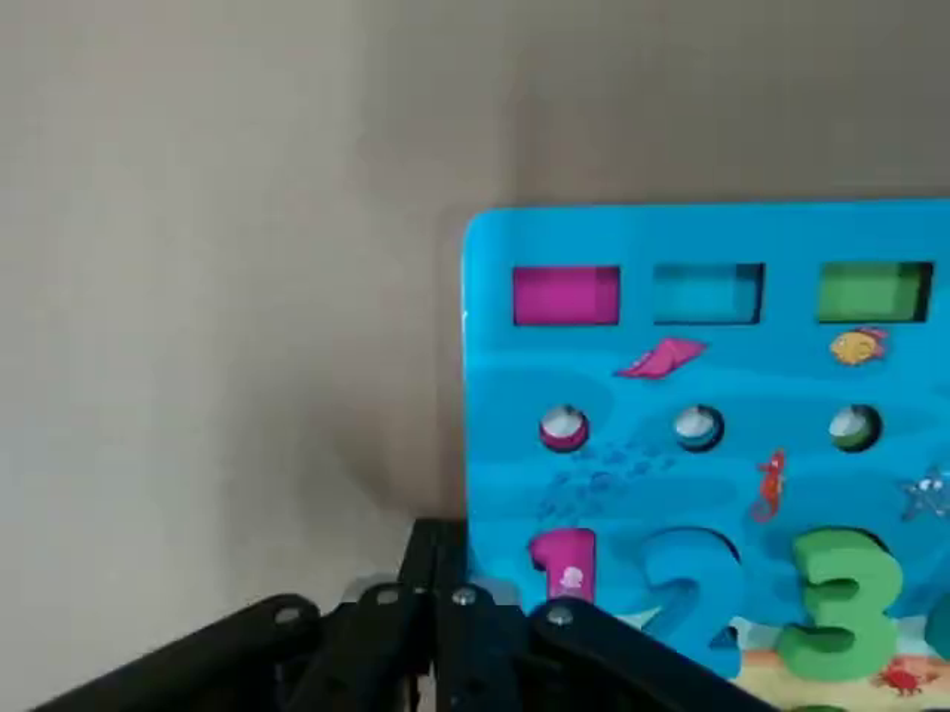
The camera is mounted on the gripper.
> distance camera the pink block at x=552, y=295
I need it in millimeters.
134 mm.
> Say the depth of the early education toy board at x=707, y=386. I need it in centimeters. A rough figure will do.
14 cm.
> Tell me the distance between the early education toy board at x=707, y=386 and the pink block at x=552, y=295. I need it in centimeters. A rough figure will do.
4 cm.
